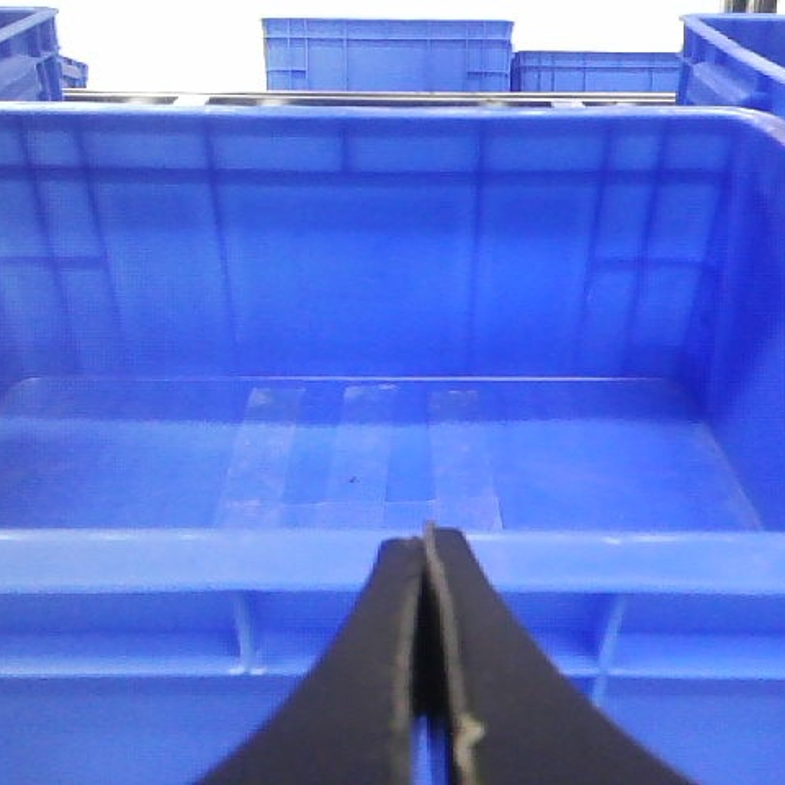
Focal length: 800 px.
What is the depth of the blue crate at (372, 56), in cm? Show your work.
True size ≈ 43.3 cm
Opposite edges: (265, 54), (511, 54)
Size in the image = 511 − 265 = 246 px
Distance from the camera = focal length × true size ÷ size in the image = 800 × 43.3 ÷ 246 = 140.8 cm
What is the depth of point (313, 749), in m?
0.066
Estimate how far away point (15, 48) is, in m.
0.609
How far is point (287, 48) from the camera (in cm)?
141.2
